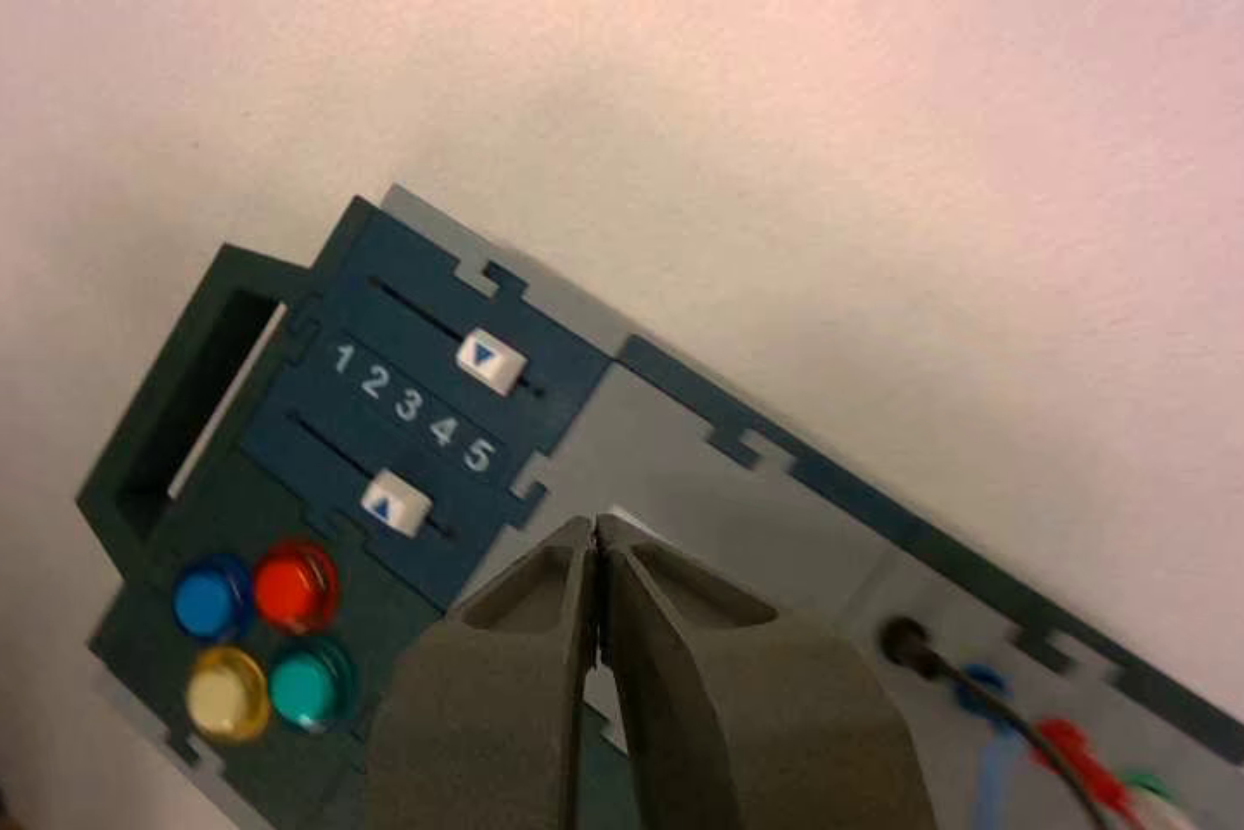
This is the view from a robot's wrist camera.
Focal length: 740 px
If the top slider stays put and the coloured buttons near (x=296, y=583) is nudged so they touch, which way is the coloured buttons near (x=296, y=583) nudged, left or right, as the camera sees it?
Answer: right
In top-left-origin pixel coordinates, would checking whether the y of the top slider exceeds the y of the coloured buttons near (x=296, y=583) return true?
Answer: no
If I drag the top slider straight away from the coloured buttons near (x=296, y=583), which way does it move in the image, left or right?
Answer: right
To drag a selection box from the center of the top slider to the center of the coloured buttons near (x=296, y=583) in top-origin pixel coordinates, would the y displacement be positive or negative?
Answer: positive
